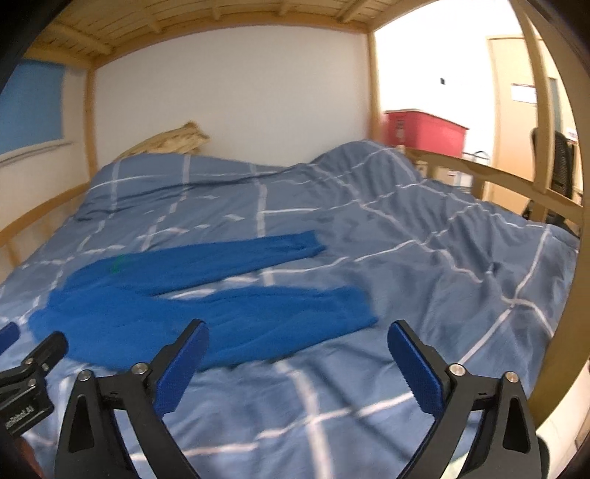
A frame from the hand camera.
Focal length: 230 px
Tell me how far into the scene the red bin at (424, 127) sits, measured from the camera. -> 94.9 cm.
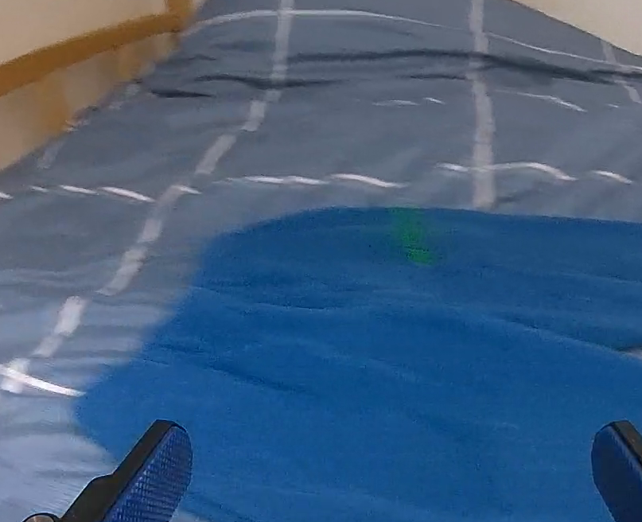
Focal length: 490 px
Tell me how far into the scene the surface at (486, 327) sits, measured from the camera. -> 26.1 cm.
